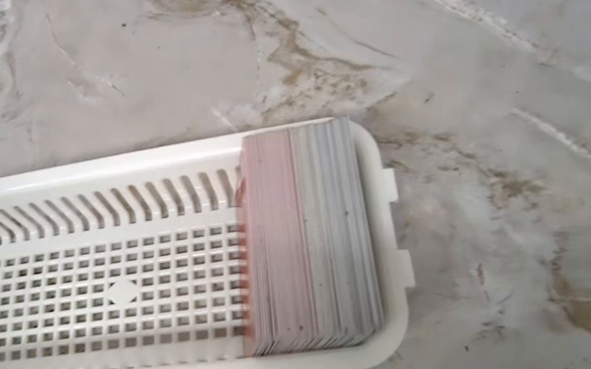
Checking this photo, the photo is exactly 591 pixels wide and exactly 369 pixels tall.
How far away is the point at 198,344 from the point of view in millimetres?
220

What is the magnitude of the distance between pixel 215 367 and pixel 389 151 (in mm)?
141

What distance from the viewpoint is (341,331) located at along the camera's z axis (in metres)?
0.166

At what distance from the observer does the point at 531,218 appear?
0.238 m

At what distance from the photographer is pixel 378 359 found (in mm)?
175

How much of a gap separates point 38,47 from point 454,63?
0.270 metres

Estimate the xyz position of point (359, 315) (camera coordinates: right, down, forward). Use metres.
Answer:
(0.022, 0.044, 0.169)

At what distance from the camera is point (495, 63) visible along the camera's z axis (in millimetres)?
278

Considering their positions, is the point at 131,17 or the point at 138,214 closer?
the point at 138,214

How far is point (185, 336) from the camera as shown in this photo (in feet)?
0.739

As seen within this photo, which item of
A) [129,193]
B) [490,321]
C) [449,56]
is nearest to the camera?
[490,321]

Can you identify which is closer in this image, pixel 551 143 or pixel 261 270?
pixel 261 270

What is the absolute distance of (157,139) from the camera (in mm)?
280

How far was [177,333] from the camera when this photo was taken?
0.224 m

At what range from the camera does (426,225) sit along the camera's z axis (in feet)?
0.790

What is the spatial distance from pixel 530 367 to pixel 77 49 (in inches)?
12.41

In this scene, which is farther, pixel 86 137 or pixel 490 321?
pixel 86 137

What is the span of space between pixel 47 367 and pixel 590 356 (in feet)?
0.831

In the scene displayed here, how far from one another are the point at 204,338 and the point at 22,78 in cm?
21.9

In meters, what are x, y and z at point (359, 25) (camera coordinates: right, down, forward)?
(0.034, -0.084, 0.299)

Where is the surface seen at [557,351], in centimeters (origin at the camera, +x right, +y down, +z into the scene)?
(11.0, 6.8, 21.1)

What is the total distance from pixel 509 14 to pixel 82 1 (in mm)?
272

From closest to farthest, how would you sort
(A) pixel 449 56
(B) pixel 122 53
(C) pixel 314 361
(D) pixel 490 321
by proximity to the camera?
1. (C) pixel 314 361
2. (D) pixel 490 321
3. (A) pixel 449 56
4. (B) pixel 122 53
